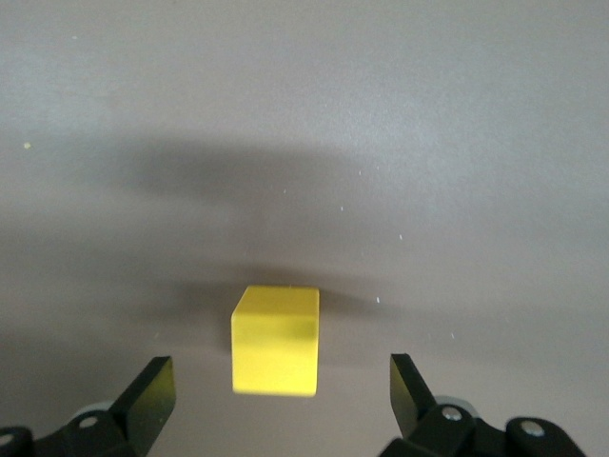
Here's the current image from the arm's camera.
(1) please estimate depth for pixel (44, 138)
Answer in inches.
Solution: 9.4
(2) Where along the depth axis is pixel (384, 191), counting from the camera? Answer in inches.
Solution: 9.2
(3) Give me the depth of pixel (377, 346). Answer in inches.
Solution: 10.0
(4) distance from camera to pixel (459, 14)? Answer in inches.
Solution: 8.4
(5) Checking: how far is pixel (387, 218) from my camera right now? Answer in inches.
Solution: 9.3
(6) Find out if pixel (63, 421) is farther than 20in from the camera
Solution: no
